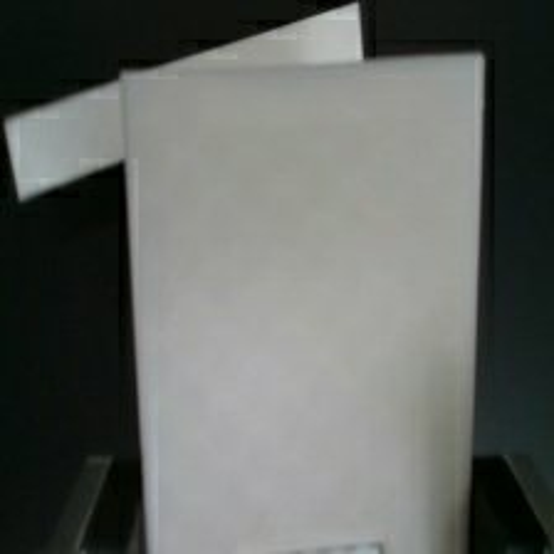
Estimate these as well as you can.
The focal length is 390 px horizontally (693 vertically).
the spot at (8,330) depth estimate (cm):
22
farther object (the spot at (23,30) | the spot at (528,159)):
spot at (528,159)
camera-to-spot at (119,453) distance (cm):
24
